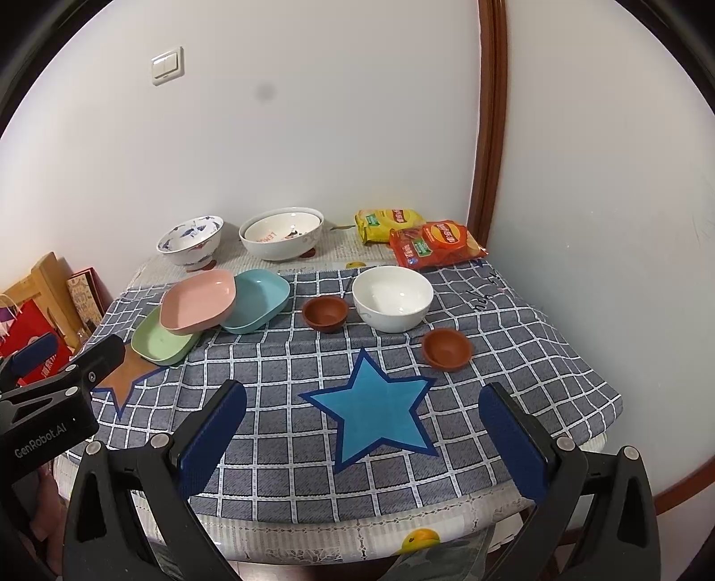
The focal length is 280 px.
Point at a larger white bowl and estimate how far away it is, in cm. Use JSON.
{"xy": [393, 297], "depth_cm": 44.9}
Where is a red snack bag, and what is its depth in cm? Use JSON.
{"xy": [445, 242], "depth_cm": 53.4}
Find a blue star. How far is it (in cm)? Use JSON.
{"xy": [373, 410], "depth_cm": 31.9}
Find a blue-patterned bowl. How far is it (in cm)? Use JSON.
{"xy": [192, 237], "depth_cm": 61.6}
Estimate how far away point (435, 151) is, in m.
0.630
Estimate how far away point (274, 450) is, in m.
0.273
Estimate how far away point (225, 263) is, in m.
0.585
